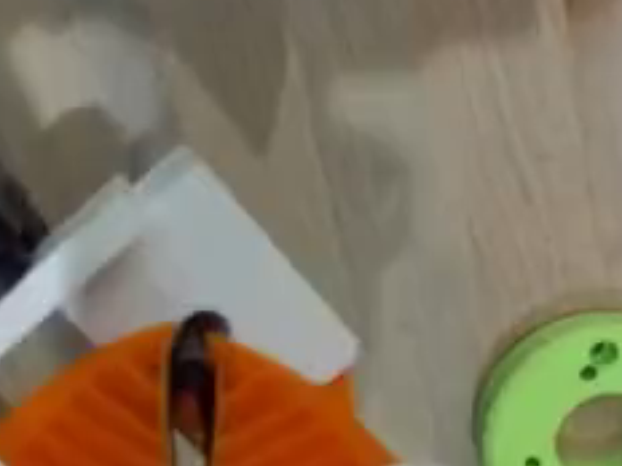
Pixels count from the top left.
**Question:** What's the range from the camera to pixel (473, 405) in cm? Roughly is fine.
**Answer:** The camera sees pixel (473, 405) at a depth of 37 centimeters.

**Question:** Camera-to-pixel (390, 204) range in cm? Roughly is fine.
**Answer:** Pixel (390, 204) sits 35 centimeters from the camera.

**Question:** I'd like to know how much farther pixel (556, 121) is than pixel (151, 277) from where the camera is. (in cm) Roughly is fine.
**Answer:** The offset in depth of pixel (556, 121) relative to pixel (151, 277) is 16 centimeters.

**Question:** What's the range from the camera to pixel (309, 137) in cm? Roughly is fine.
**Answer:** From the lens, pixel (309, 137) is about 34 centimeters away.

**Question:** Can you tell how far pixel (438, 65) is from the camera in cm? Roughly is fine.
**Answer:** By my estimate, pixel (438, 65) is 34 centimeters from the camera.

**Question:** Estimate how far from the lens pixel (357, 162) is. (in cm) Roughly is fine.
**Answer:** From where the picture was taken, pixel (357, 162) is about 34 centimeters away.

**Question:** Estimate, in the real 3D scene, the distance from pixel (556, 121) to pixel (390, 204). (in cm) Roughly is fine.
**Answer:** Pixel (556, 121) and pixel (390, 204) sit about 6 centimeters from each other.

